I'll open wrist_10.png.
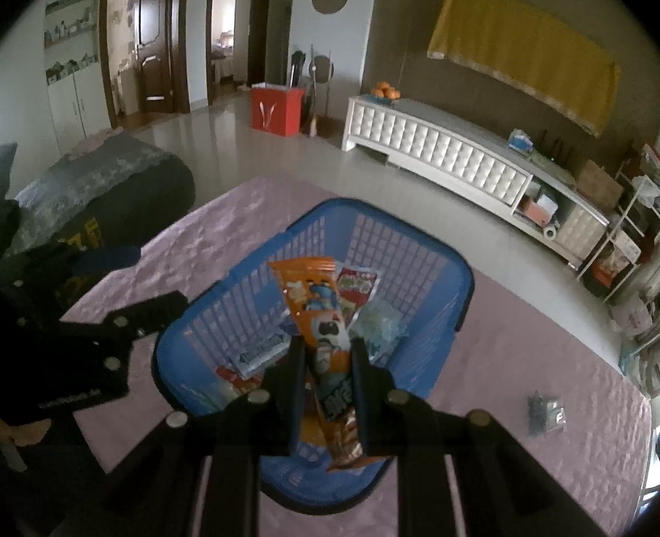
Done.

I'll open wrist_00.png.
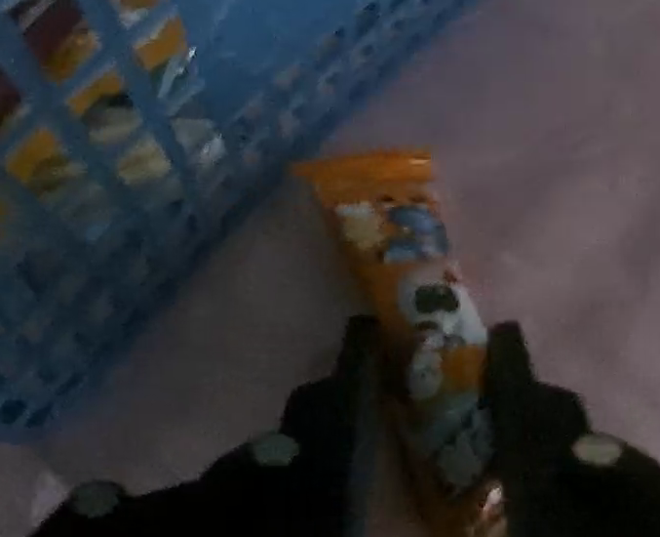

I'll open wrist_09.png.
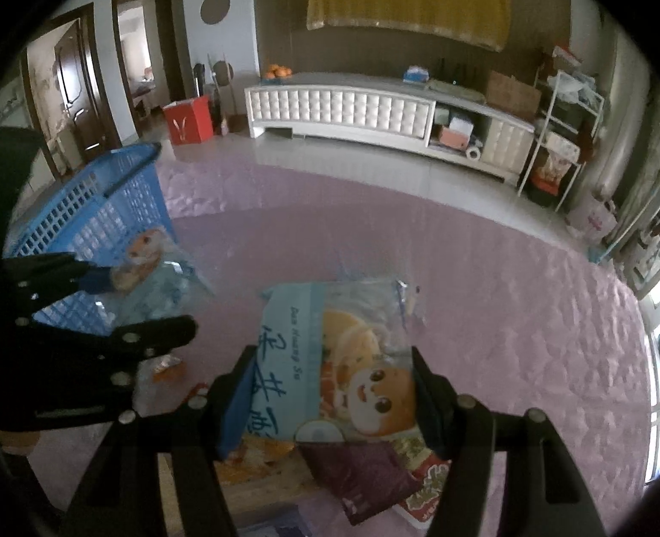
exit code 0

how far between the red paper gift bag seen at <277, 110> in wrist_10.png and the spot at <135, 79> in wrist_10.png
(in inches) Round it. I'd say 89 inches.
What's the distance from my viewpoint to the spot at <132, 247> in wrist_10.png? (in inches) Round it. Around 6 inches.
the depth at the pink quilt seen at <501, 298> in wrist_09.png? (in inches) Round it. Roughly 9 inches from the viewpoint.
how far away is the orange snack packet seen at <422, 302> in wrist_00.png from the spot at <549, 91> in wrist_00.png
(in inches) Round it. About 3 inches.
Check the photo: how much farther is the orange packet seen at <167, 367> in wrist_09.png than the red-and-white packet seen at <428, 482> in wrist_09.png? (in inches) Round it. Estimated 2 inches.
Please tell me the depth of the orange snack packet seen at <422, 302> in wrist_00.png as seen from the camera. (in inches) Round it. Looks like 5 inches.
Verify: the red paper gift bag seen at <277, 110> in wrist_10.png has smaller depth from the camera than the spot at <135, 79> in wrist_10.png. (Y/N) Y
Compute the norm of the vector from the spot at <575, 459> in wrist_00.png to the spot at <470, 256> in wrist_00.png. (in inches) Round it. Approximately 3 inches.
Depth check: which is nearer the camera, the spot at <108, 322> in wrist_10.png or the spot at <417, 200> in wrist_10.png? The spot at <108, 322> in wrist_10.png sits closer.
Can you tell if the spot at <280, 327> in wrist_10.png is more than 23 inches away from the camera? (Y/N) N
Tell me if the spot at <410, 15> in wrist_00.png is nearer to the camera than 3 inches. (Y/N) N
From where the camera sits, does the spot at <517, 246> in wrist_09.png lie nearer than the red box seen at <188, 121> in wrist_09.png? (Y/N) Y
